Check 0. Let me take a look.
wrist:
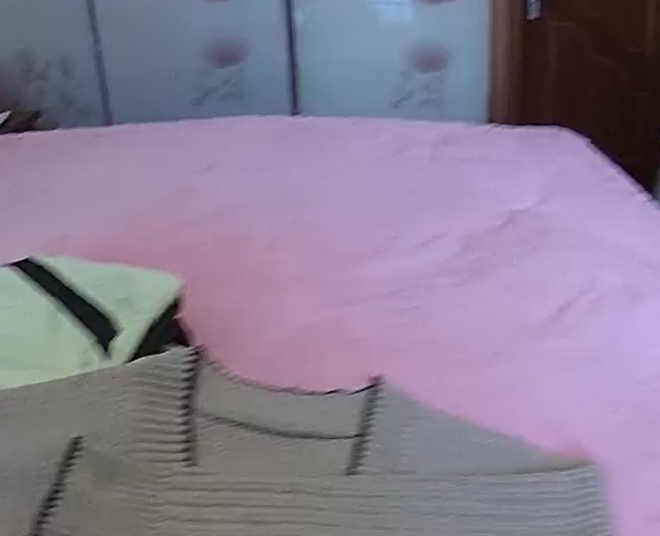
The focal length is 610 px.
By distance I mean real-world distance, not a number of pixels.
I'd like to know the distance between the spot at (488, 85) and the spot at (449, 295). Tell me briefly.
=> Somewhere around 1584 millimeters.
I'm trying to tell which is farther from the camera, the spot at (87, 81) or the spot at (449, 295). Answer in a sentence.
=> I think the spot at (87, 81).
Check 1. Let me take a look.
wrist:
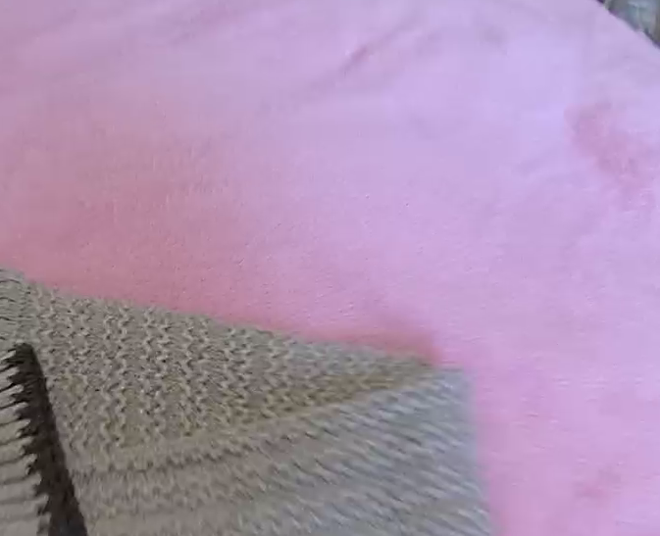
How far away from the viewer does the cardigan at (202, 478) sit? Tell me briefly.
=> 158 millimeters, roughly.
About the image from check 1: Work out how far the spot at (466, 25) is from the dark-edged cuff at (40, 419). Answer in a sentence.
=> It comes to 436 millimeters.
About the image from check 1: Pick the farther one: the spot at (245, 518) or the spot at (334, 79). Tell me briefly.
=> the spot at (334, 79)
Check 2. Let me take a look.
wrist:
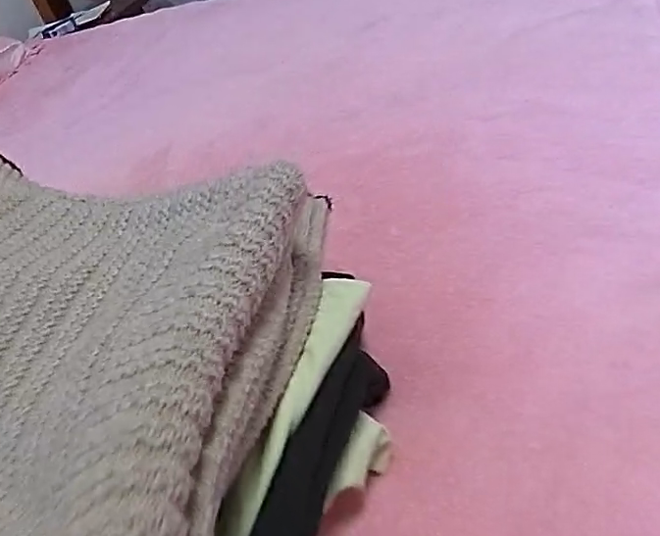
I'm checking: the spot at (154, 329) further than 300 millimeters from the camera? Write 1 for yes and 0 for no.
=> 0
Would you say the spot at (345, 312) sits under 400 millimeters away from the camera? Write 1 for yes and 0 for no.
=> 1
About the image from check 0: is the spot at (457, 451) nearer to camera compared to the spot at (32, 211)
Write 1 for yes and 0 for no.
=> 1
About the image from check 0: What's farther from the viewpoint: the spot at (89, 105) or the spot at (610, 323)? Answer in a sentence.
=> The spot at (89, 105) is deeper.
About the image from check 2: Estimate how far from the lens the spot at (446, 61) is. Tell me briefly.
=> 611 millimeters.
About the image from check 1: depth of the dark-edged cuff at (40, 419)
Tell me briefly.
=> Around 163 millimeters.
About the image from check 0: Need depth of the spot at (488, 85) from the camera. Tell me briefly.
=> Approximately 2034 millimeters.
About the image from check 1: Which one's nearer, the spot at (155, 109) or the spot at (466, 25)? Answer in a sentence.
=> I'd say the spot at (155, 109).
